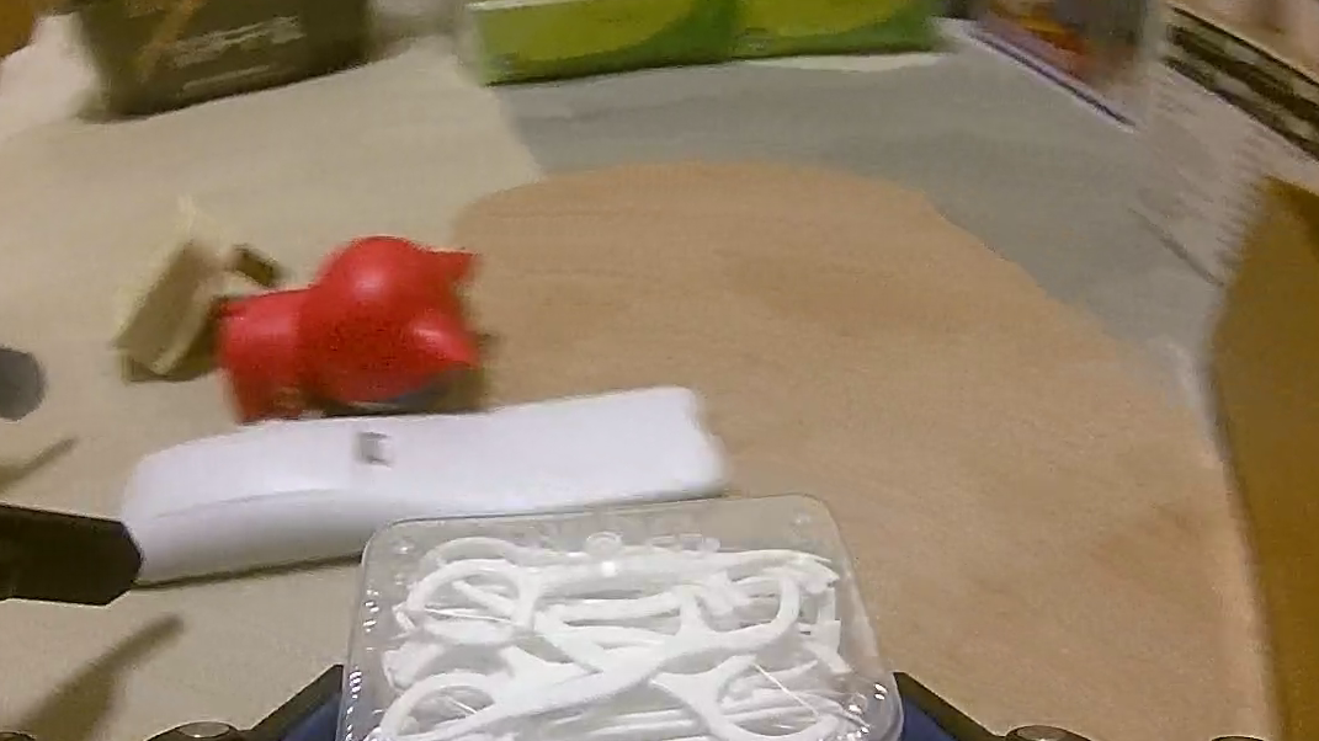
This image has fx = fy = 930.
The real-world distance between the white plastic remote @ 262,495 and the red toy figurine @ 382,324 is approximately 4.9 cm.
